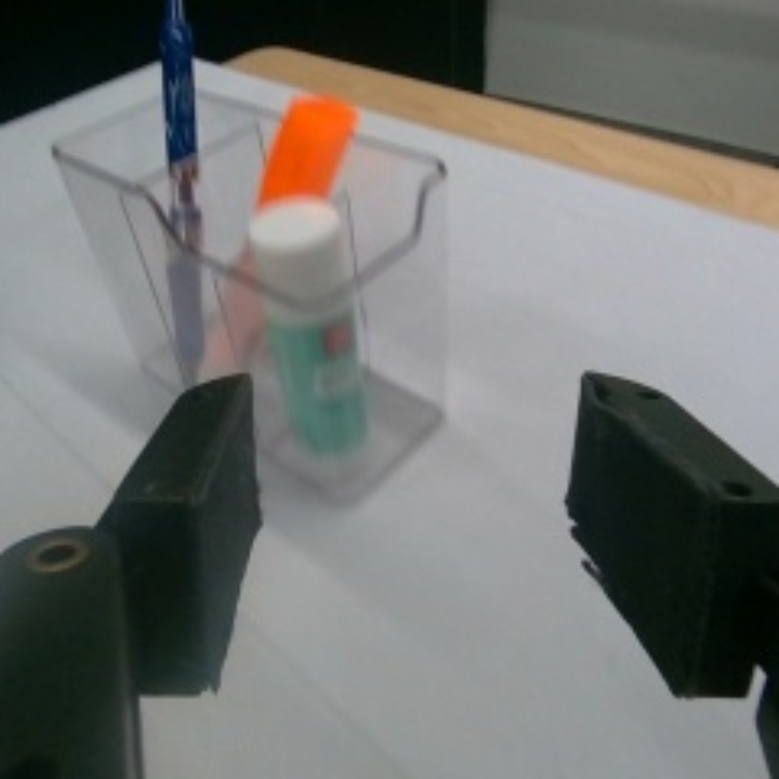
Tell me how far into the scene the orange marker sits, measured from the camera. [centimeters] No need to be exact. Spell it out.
twenty-one centimetres

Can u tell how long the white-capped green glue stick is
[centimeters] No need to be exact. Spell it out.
eight centimetres

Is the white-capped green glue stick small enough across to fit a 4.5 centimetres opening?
yes

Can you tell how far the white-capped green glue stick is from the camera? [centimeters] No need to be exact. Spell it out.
eighteen centimetres

